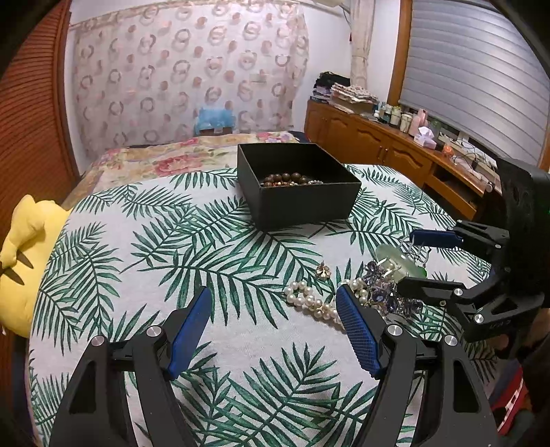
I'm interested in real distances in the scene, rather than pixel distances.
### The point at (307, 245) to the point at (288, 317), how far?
8.9 cm

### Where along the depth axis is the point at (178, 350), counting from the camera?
6.8 cm

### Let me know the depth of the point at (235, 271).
19.4 cm

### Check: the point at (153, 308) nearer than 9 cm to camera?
no

